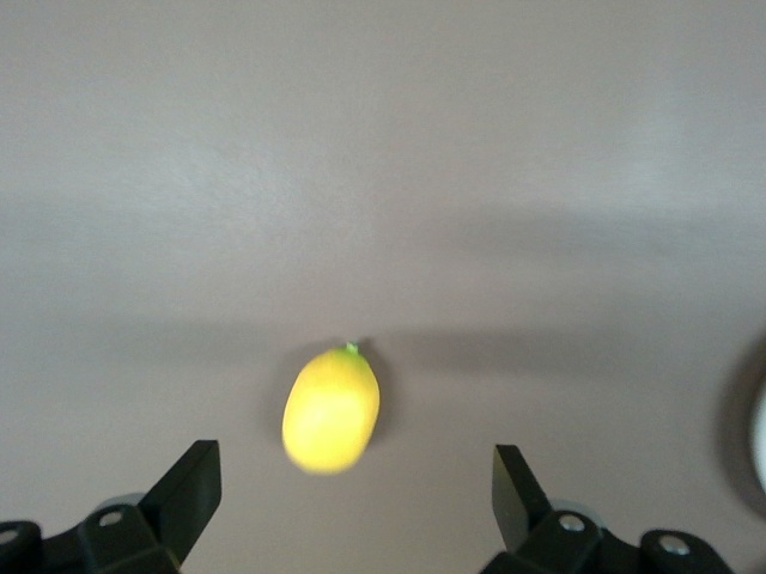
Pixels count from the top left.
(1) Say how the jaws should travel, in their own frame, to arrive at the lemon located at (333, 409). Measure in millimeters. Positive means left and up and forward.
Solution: +25, -26, +135
